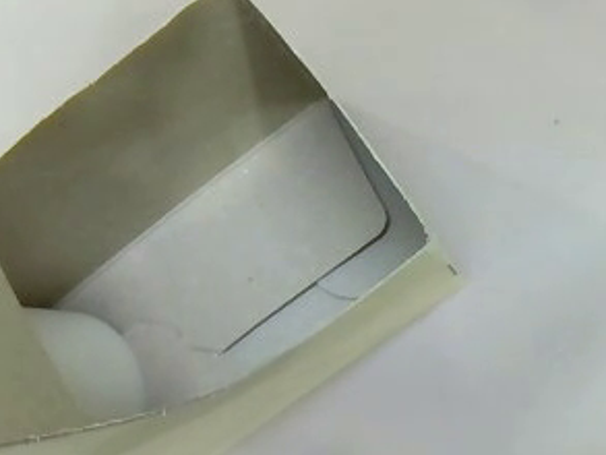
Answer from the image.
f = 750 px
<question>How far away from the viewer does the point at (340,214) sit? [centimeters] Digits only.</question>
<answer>25.7</answer>
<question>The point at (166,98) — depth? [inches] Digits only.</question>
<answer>8.3</answer>
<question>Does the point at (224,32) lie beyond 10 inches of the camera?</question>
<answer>No.</answer>
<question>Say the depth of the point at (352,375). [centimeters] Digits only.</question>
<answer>24.5</answer>
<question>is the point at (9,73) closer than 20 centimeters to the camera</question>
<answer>No.</answer>
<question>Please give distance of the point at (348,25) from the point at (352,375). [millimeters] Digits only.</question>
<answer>127</answer>
